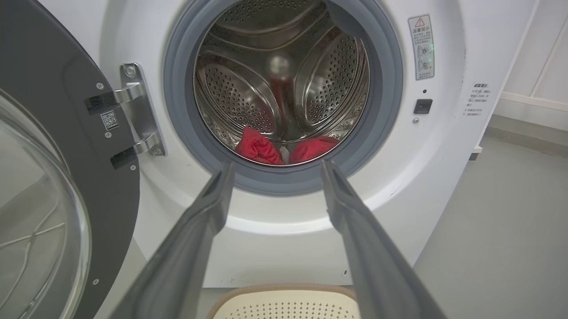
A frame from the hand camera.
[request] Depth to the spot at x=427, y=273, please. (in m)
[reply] Roughly 0.588 metres.
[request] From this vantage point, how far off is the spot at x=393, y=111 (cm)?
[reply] Roughly 32.9 centimetres.
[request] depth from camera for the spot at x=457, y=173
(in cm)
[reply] Roughly 36.7 centimetres.
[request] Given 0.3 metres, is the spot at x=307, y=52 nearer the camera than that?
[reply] No.
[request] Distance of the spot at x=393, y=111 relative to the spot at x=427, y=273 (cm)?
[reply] Roughly 52.4 centimetres.
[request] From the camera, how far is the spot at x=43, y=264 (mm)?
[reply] Roughly 228 millimetres.
